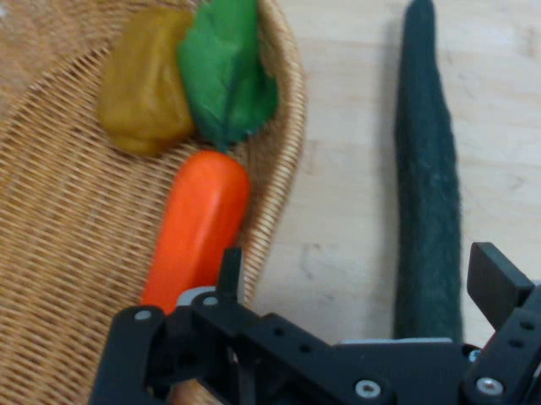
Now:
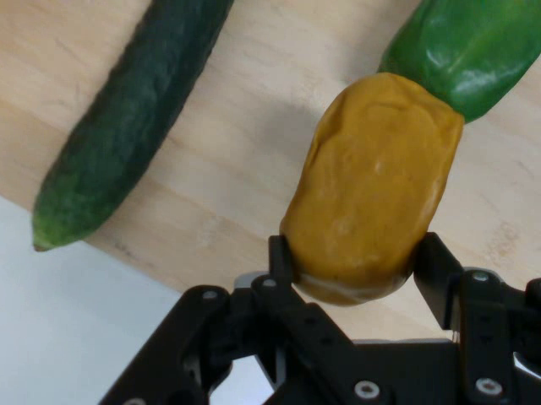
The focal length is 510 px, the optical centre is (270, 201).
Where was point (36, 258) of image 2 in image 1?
out of view
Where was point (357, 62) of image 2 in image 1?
out of view
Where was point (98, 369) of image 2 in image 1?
out of view
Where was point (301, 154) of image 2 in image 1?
out of view
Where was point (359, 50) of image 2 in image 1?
out of view
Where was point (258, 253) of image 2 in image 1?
out of view
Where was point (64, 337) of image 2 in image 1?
out of view
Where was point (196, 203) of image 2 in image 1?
out of view
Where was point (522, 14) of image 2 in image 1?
out of view
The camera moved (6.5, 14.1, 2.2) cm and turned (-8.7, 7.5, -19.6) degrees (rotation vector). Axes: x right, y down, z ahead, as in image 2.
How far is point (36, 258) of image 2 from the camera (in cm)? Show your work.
Match in image 1: out of view, so can't triangulate
Depth by eye ≈ 27.0 cm
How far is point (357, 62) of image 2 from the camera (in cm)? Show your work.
Match in image 1: out of view, so can't triangulate
Depth by eye ≈ 29.4 cm
